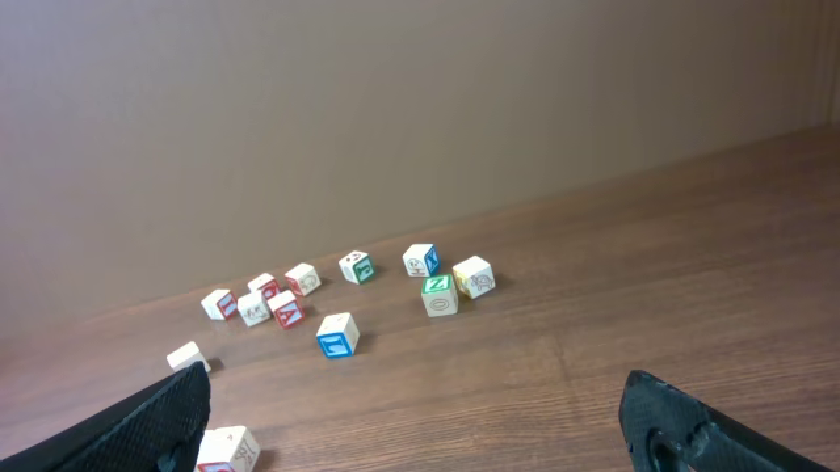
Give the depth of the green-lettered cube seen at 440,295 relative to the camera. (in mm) 428mm
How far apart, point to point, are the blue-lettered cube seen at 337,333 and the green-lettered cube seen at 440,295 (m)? 0.107m
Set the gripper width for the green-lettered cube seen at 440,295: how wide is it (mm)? 34mm
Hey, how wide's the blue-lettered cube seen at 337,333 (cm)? 4.1cm
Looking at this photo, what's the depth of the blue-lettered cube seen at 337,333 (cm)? 41.5cm
